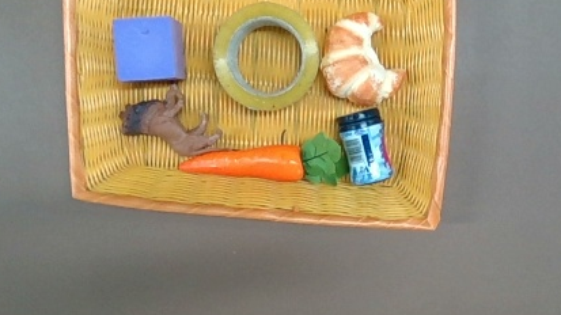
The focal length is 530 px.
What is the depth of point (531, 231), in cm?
63.0
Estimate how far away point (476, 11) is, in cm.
59.6
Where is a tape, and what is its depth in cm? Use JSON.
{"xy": [266, 14], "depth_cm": 55.4}
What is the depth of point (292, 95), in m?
0.58
